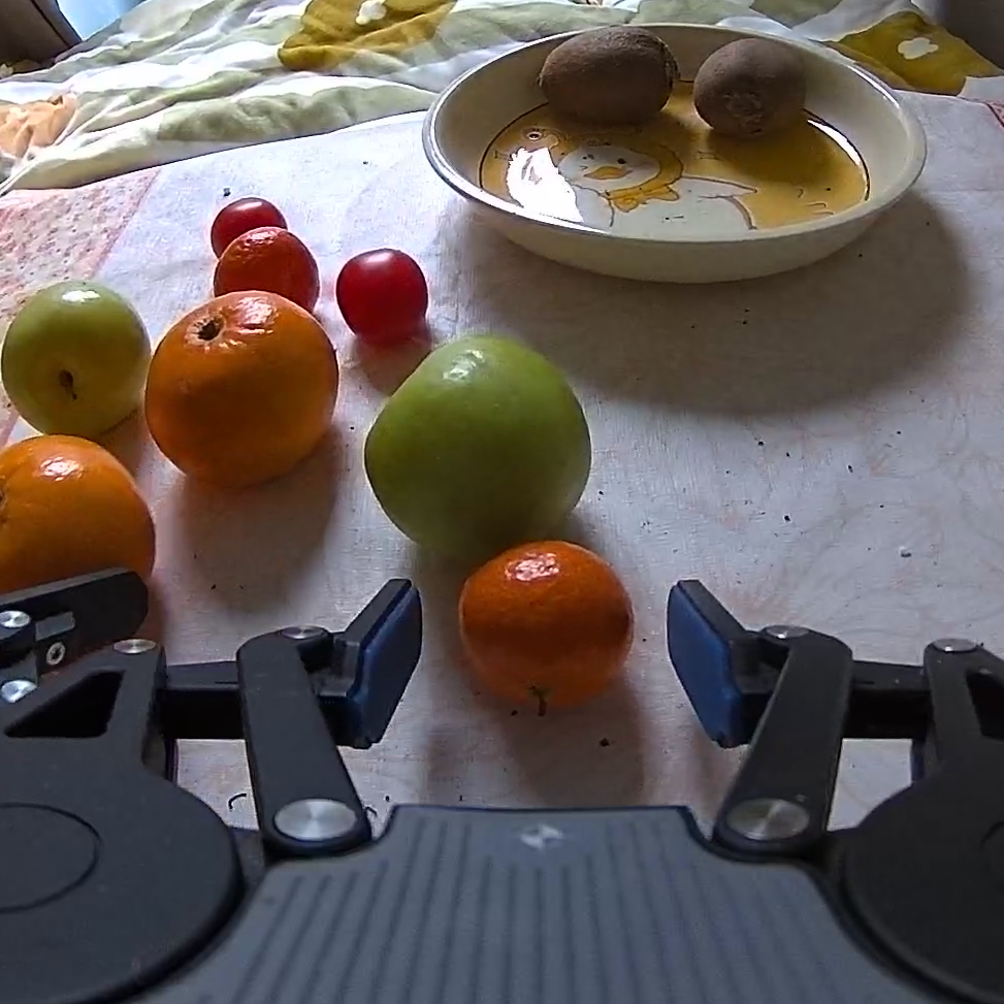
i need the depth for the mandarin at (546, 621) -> approximately 151 millimeters
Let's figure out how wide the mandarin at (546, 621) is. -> approximately 36 millimeters
